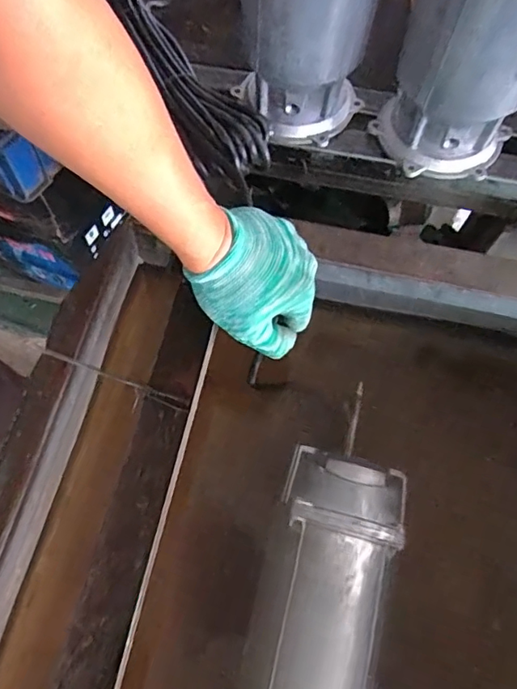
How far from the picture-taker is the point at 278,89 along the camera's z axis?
530 mm

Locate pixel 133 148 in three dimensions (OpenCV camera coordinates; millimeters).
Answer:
(-75, -113, 296)

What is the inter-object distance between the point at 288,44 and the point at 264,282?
23.0cm

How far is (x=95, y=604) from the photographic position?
1.274ft

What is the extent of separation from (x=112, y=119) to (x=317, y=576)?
412 mm

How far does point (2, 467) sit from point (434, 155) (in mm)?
503

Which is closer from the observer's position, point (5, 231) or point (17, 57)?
point (17, 57)

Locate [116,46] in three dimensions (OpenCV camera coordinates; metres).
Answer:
(-0.076, -0.155, 0.265)

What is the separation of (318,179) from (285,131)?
0.075 m

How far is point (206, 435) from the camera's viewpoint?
0.628 meters

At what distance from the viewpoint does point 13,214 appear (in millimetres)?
1051

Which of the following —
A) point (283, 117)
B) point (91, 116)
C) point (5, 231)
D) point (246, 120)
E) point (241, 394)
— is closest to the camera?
point (91, 116)

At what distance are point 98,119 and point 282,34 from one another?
0.881 feet

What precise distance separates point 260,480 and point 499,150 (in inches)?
17.16

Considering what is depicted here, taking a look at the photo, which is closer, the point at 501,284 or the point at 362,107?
the point at 501,284

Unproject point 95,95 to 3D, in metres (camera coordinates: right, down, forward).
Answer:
(-0.087, -0.129, 0.263)

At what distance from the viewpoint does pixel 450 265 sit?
512 mm

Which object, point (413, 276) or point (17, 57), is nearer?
point (17, 57)

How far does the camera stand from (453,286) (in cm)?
51.2

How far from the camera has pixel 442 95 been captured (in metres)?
0.482

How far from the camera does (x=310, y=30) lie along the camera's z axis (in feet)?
1.498

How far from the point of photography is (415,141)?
537mm

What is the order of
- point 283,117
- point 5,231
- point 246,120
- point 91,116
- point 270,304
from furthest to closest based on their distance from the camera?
point 5,231 > point 283,117 > point 246,120 > point 270,304 > point 91,116
